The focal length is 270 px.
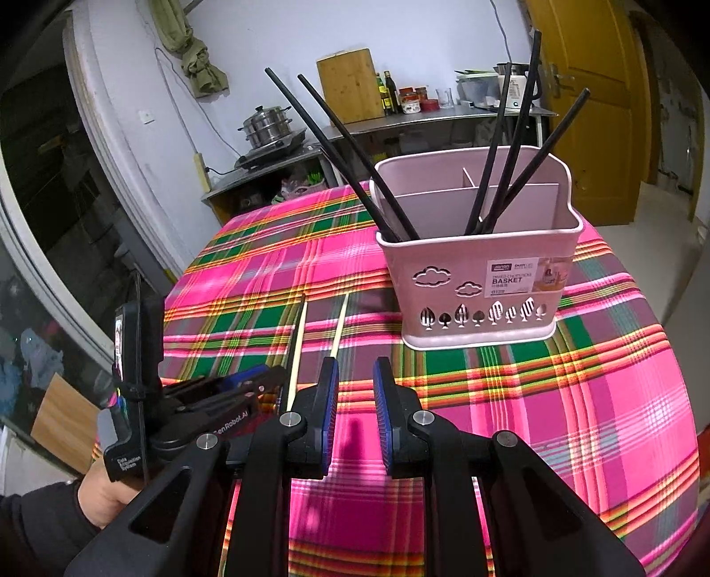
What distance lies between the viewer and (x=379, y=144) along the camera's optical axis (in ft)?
4.397

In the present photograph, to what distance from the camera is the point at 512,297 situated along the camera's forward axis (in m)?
0.179

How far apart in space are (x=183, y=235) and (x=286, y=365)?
1.283m

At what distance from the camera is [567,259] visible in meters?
0.144

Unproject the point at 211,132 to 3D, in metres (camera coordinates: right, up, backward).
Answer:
(-0.866, 1.015, -1.273)

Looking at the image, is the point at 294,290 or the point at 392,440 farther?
the point at 294,290

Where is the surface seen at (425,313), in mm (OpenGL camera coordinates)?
(56, -11, -209)

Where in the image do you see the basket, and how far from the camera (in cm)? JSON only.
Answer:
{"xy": [479, 284], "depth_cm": 17.8}

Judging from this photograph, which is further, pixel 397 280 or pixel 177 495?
pixel 397 280

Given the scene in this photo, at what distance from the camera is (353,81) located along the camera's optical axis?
3.743 ft

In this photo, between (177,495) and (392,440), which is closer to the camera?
(177,495)

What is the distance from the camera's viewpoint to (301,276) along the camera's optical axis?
36.4 cm

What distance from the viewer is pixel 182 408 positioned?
151mm

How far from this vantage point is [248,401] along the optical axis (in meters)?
0.172

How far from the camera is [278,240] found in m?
0.472

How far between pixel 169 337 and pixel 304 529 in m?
0.356

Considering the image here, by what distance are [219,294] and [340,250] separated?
206 millimetres

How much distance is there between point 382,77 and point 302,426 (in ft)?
5.415
